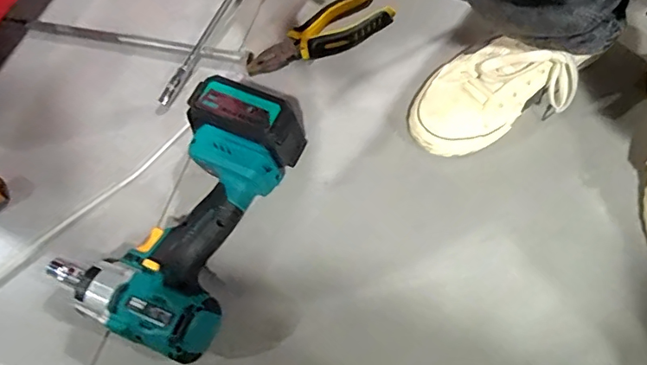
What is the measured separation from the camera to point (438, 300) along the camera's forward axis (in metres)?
0.455

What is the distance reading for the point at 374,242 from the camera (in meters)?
0.488

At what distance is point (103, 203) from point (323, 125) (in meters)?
0.242

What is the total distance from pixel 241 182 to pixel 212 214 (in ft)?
0.129

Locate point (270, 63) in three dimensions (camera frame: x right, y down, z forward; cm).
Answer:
(-6.1, -14.0, 56.8)

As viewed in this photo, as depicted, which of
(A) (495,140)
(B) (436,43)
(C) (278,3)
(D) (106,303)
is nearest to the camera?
(D) (106,303)

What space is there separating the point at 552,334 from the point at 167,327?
33.3 centimetres

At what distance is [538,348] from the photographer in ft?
1.401

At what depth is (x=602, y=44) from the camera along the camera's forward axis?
0.414m

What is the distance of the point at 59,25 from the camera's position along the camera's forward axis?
0.615 metres

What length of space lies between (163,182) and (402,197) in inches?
10.02

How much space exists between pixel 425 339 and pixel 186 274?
22.4cm

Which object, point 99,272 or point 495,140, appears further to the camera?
point 495,140

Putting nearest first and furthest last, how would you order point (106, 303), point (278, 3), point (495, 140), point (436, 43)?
point (106, 303), point (495, 140), point (436, 43), point (278, 3)

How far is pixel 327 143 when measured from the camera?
53.1cm

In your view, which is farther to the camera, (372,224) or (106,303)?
(372,224)

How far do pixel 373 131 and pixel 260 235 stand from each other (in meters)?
0.164

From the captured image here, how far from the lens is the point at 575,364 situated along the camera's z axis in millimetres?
414

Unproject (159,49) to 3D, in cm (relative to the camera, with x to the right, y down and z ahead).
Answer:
(-19.8, -16.3, 60.0)

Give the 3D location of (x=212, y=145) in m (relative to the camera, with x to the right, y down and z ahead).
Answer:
(-0.104, -0.036, 0.466)

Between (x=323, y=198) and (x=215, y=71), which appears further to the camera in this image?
(x=215, y=71)

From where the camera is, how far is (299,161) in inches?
20.59

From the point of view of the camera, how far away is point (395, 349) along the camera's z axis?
444 mm
